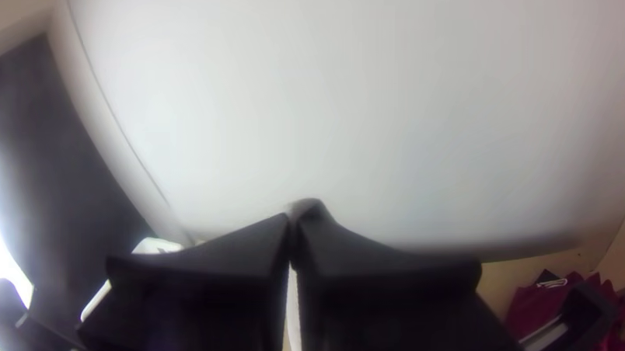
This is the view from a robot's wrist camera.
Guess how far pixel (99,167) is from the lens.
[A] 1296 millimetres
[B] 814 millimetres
A

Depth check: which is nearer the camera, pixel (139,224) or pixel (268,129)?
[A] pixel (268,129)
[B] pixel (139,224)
A

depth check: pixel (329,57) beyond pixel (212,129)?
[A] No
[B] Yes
A

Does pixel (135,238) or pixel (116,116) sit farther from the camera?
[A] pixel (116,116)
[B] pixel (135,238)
B

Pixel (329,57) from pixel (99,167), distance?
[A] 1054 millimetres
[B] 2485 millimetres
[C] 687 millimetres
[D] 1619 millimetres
D

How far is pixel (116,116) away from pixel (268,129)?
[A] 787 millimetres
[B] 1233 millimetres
A

